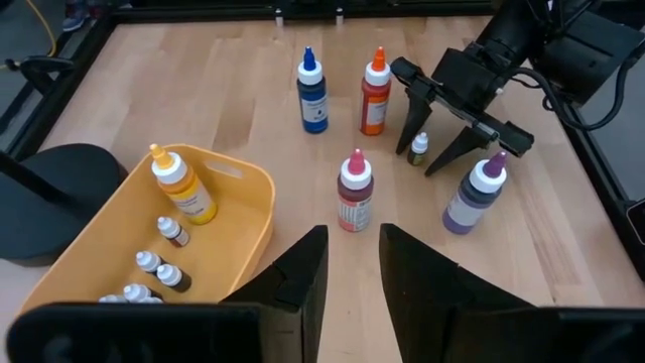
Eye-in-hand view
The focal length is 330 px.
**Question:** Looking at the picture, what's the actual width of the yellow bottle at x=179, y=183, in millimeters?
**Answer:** 33 mm

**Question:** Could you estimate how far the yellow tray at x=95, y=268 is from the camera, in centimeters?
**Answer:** 29.6 cm

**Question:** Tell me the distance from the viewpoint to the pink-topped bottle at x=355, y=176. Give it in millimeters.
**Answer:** 285 mm

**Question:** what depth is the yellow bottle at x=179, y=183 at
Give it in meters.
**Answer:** 0.305 m

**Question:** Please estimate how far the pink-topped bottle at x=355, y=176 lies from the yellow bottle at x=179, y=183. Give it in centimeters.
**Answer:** 16.4 cm

